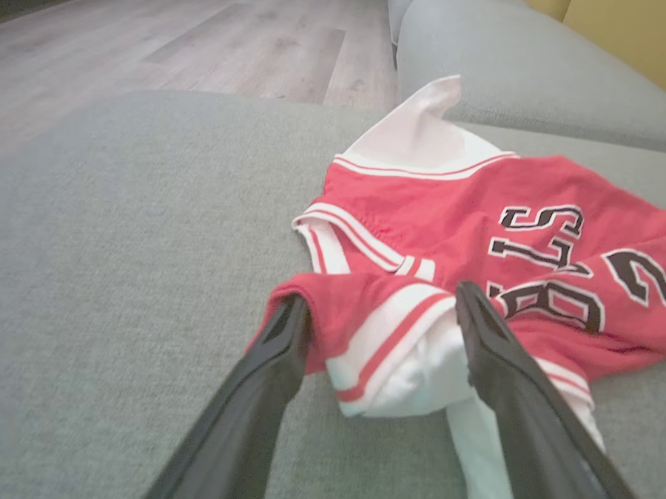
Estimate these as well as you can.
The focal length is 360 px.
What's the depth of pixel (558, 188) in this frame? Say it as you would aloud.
nine inches
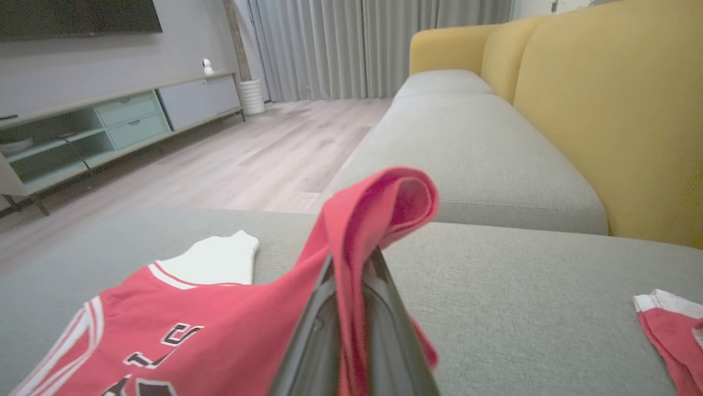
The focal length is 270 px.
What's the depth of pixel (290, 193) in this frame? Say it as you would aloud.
fifty-three inches
